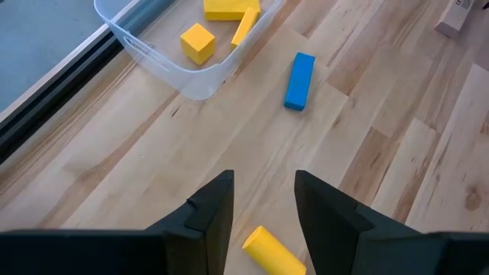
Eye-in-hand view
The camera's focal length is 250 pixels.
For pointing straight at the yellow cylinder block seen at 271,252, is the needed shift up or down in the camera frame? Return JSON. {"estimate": "down"}
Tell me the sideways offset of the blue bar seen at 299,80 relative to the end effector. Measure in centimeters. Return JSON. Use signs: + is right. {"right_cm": 6}
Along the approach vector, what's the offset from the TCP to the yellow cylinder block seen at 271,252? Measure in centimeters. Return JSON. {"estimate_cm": 9}
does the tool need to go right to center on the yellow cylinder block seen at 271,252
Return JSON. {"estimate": true}
